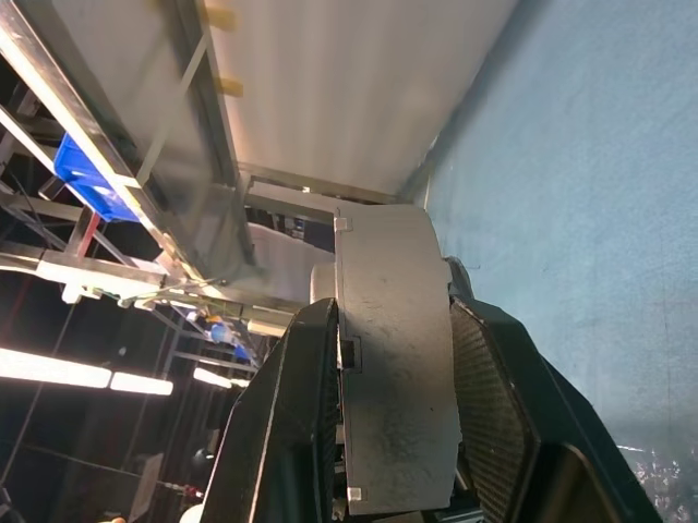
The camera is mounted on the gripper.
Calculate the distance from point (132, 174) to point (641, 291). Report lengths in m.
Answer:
Estimated: 0.49 m.
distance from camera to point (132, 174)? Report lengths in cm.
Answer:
Its depth is about 49 cm.
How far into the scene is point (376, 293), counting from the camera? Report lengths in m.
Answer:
Point (376, 293) sits about 0.09 m away.
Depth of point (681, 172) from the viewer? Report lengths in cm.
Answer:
Its depth is about 21 cm.
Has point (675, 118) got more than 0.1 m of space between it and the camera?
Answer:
Yes
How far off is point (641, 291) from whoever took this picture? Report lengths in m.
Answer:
Looks like 0.21 m.
